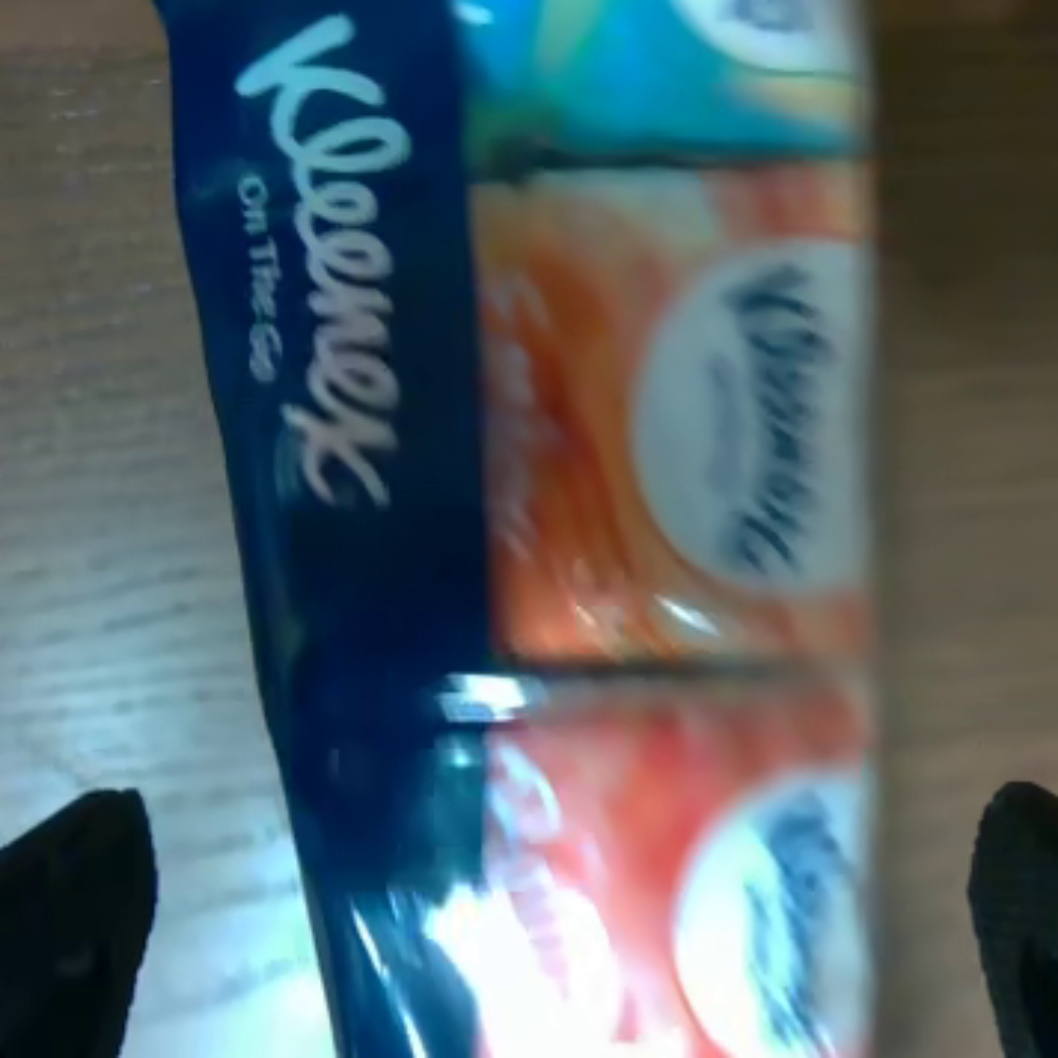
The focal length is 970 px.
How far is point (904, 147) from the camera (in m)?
0.146
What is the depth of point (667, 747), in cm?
10.2
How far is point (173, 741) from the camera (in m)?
0.164
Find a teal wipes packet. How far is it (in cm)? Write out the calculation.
Pixel: (619, 72)
Edges: (467, 75), (862, 65)
Apparent size = √((862 − 467)² + (75 − 65)²) = 395 px
Actual size ≈ 3.8 cm
Distance from the camera = focal length × actual size ÷ apparent size = 970 × 3.8 ÷ 395 = 9.3 cm
